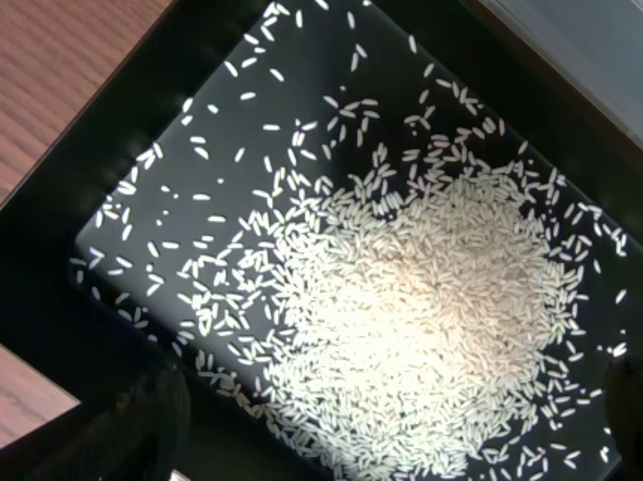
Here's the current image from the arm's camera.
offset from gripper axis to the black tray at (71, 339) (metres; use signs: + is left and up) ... [+0.126, -0.056]
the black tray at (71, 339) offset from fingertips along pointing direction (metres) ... 0.077
